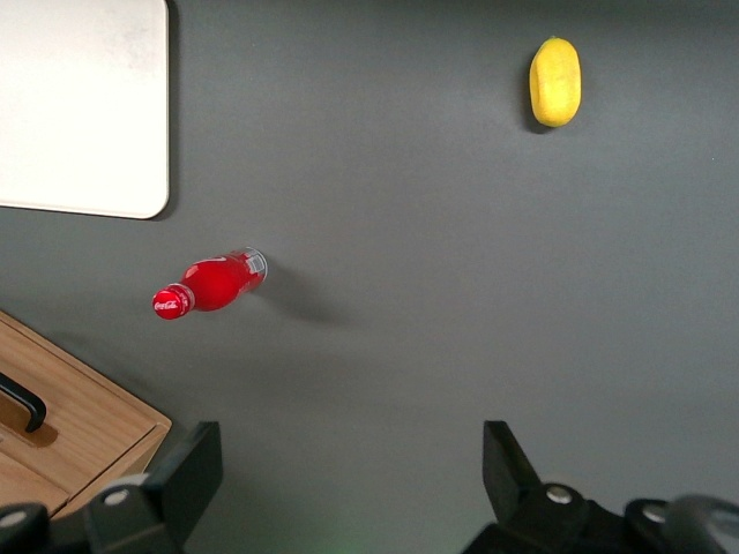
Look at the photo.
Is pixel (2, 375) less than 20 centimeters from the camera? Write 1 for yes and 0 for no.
0

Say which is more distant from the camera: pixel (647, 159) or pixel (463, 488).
Pixel (463, 488).

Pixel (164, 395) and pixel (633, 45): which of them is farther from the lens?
Pixel (164, 395).

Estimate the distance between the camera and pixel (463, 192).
51.3 centimeters.

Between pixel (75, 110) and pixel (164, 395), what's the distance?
36.9 centimeters.

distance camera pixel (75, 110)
52.1 centimeters.

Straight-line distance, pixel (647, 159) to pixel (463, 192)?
20.7 centimeters.

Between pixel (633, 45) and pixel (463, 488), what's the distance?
56.5 centimeters.

